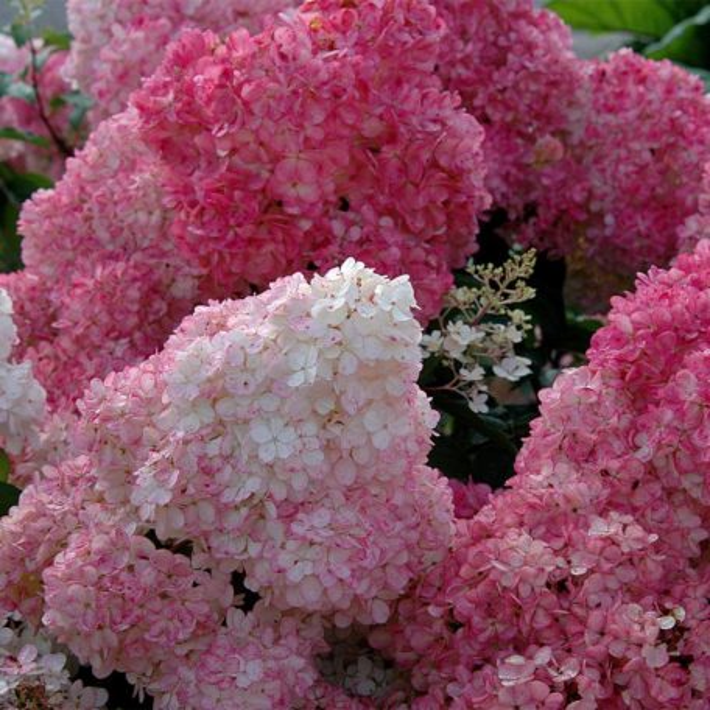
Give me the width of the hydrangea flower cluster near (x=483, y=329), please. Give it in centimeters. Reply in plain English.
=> The hydrangea flower cluster near (x=483, y=329) has a width of 5.6 centimeters.
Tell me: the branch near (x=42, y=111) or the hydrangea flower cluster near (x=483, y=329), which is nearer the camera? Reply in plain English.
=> Checking the branch near (x=42, y=111) against the hydrangea flower cluster near (x=483, y=329), the one with less depth is the hydrangea flower cluster.
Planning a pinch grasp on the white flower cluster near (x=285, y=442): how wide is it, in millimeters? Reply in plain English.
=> From the image, the width of the white flower cluster near (x=285, y=442) is estimated at 156 millimeters.
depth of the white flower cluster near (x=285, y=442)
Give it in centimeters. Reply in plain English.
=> The camera is separated from the white flower cluster near (x=285, y=442) by 106.3 centimeters.
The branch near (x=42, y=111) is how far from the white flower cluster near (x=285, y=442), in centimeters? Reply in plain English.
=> The Euclidean distance from the white flower cluster near (x=285, y=442) to the branch near (x=42, y=111) measures 72.0 centimeters.
